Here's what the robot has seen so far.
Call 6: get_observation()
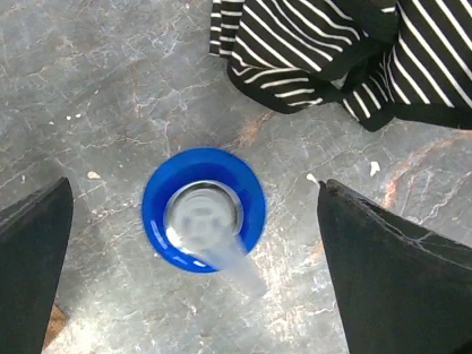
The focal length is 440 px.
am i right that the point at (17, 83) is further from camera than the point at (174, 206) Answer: Yes
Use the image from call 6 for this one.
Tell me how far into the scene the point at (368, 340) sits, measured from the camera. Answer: Approx. 4.5in
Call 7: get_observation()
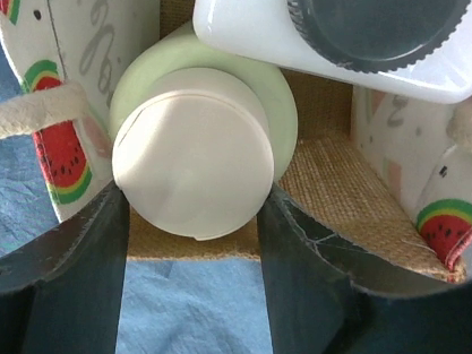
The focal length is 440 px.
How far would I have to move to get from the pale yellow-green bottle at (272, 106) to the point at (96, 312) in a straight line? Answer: Approx. 3.4in
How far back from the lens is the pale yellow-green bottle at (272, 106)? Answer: Approx. 5.9in
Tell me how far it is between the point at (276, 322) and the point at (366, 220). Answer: Approx. 2.7in
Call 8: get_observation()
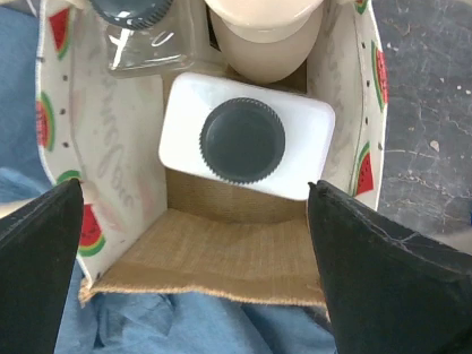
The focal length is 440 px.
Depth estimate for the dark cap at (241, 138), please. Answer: Approx. 7.0in
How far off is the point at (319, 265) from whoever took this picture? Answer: Approx. 5.6in
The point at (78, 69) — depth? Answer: Approx. 9.2in
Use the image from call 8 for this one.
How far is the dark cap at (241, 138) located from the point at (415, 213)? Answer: Approx. 9.3in
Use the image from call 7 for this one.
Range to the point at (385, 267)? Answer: Approx. 3.3in
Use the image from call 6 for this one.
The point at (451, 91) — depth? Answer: Approx. 10.9in
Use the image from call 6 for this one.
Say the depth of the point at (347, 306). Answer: Approx. 5.0in
